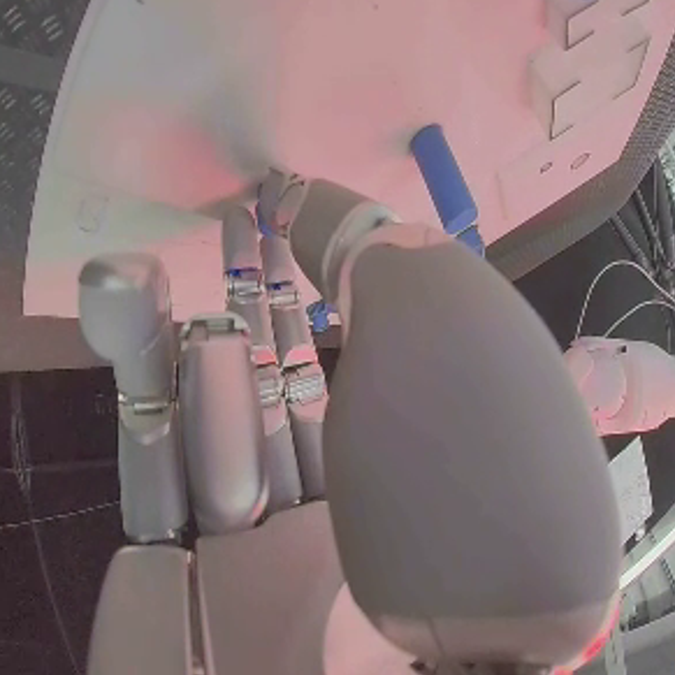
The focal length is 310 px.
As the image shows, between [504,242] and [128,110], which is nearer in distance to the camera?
[128,110]

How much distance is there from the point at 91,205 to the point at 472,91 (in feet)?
0.55

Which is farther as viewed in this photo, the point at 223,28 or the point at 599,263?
the point at 599,263

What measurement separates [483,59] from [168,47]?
0.394 feet

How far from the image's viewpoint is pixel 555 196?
27.5 centimetres

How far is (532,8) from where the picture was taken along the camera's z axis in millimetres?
82

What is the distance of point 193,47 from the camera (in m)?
0.07

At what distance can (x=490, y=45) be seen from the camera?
0.318 feet

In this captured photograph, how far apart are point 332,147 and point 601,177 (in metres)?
0.38

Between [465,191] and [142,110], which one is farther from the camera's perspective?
[465,191]

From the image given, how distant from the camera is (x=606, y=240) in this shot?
60.1 centimetres

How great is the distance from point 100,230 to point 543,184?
0.32 meters

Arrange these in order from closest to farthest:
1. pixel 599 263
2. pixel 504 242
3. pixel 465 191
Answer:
pixel 465 191 < pixel 504 242 < pixel 599 263

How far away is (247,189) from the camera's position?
0.13 meters

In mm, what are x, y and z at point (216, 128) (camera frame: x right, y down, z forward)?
(-43, -58, 97)

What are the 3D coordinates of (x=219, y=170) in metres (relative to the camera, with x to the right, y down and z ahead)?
(-0.048, -0.053, 0.114)

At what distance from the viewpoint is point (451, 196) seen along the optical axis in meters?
0.12

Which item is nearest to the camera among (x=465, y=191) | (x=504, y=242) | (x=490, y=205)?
(x=465, y=191)

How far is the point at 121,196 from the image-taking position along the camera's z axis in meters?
0.10

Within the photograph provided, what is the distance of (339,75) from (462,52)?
52 millimetres

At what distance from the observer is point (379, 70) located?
0.10 m

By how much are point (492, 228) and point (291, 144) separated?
0.840 feet

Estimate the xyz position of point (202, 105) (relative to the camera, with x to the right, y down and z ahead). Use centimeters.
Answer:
(-4.5, -6.0, 8.7)
